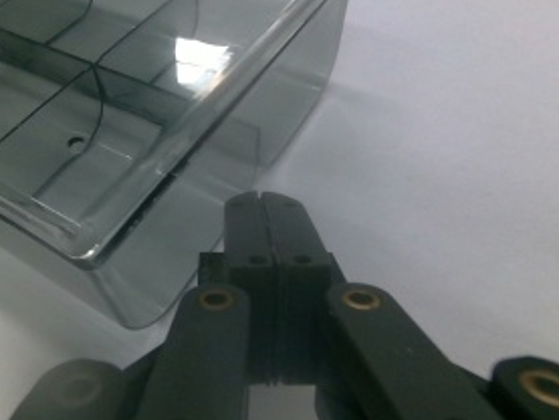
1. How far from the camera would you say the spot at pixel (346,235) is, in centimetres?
Estimated at 13.3 cm.
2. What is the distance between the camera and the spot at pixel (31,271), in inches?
It's about 4.7 in away.
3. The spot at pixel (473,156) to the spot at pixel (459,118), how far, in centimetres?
They're about 1.8 cm apart.
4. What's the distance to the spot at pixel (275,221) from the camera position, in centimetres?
Close to 9.0 cm.
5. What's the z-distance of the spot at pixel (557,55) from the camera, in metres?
Somewhere near 0.187 m.
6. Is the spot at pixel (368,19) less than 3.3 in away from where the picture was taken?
no
